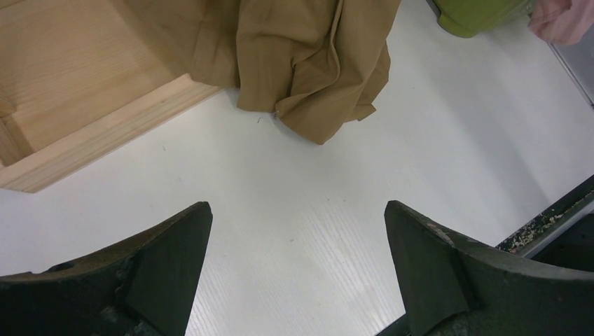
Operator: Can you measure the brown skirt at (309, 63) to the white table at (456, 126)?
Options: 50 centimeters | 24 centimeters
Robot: 24 centimeters
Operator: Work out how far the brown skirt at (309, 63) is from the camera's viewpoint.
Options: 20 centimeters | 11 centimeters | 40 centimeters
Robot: 40 centimeters
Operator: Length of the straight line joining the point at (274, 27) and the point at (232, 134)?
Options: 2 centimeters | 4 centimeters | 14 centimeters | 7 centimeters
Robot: 14 centimeters
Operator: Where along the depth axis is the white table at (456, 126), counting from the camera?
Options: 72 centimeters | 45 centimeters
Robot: 45 centimeters
